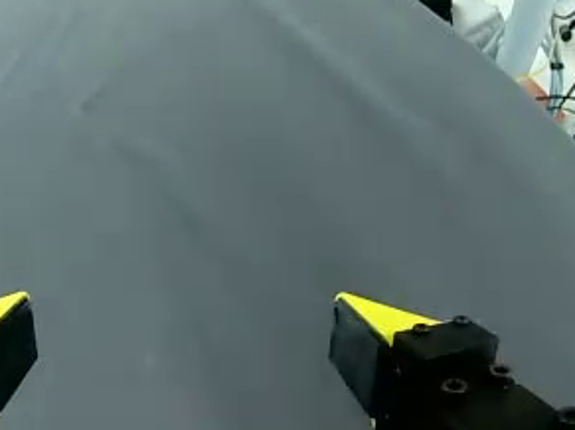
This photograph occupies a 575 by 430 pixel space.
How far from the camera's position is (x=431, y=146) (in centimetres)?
32.1

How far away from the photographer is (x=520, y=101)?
337mm

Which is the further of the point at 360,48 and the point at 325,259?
the point at 360,48

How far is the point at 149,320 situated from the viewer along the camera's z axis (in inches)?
10.68

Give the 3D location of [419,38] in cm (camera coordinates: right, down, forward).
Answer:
(13.9, -16.5, 37.4)

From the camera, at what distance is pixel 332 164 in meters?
0.32

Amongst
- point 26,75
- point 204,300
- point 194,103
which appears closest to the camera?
point 204,300

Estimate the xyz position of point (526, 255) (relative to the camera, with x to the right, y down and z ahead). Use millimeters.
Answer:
(183, 37, 279)

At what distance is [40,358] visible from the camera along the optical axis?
25.6 centimetres

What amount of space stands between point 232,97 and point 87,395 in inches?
10.57

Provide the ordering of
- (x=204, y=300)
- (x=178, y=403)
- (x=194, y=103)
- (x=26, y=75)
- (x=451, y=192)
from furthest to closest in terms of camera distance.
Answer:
(x=26, y=75), (x=194, y=103), (x=451, y=192), (x=204, y=300), (x=178, y=403)

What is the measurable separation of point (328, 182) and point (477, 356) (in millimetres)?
239

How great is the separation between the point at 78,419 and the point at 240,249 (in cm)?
16.8

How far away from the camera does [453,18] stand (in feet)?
3.20

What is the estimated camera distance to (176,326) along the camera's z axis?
270 millimetres

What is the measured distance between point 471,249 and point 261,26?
28.9cm

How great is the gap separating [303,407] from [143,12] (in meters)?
0.43

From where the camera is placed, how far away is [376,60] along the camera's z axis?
14.31 inches

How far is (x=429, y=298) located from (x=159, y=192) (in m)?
0.22

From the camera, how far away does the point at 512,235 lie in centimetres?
28.6

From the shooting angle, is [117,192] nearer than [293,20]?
Yes

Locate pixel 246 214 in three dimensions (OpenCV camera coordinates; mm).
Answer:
(-30, -1, 304)

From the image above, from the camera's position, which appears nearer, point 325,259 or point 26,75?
point 325,259
